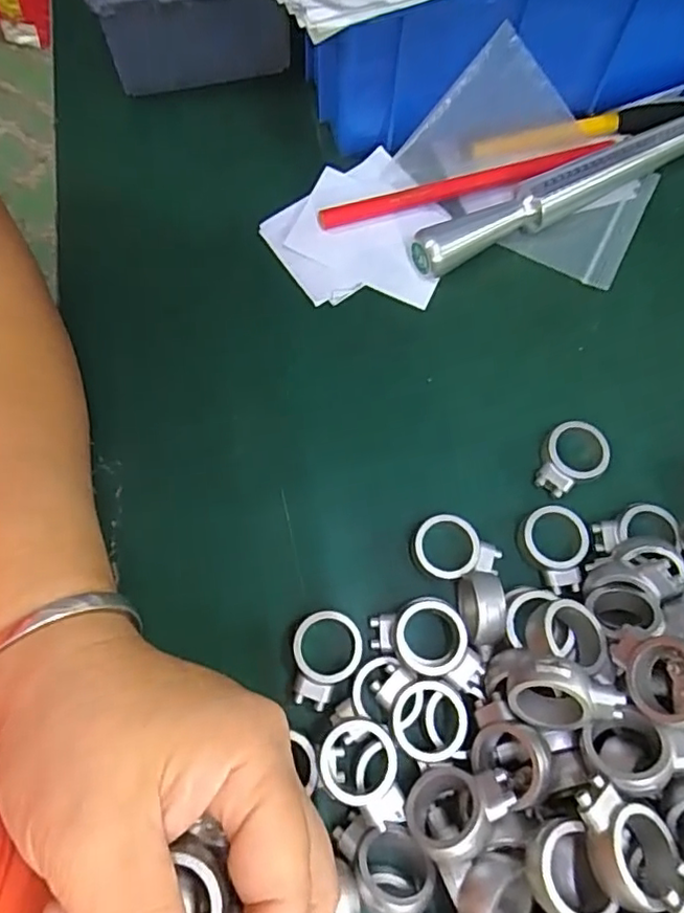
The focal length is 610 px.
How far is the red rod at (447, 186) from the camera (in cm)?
29.6
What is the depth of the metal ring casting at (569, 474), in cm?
25.6
